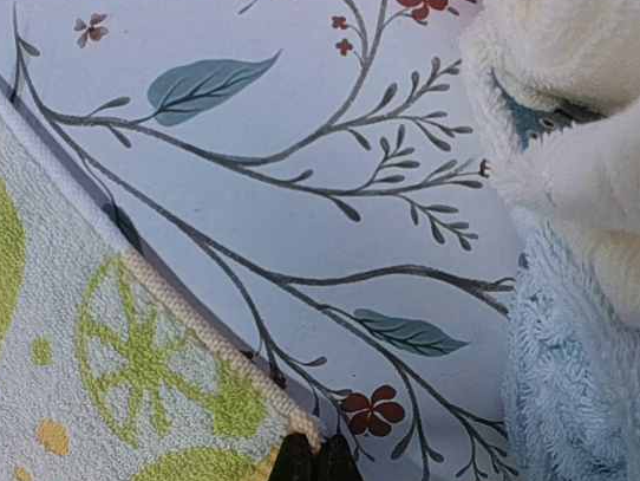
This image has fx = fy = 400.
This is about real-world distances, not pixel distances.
The distance of the spot at pixel (282, 467) from the spot at pixel (160, 446) is about 37 mm.
The distance of the spot at pixel (227, 333) from the spot at pixel (236, 150) is about 43 mm.
The distance of the spot at pixel (420, 249) from the spot at pixel (592, 405) is about 52 mm.
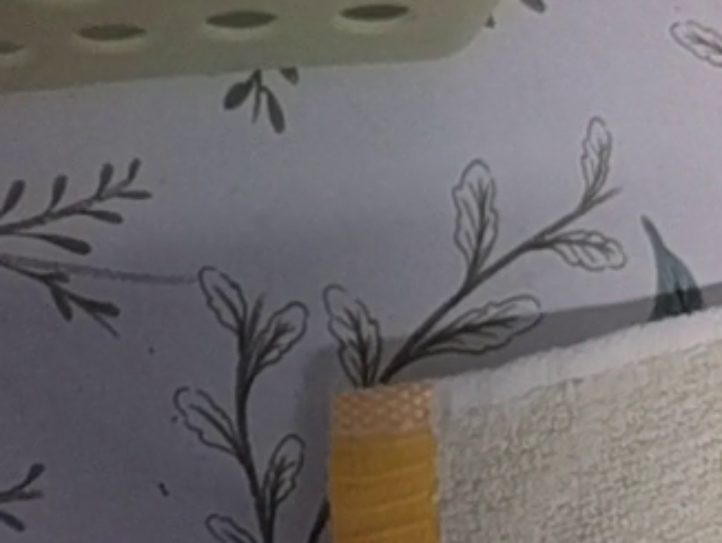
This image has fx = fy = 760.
The distance of the spot at pixel (492, 222) from the spot at pixel (295, 386) is about 35 mm.
The distance of the spot at pixel (616, 125) from the spot at pixel (390, 419) is about 54 mm.
The distance of the spot at pixel (286, 76) from the spot at pixel (683, 173) is about 60 mm.
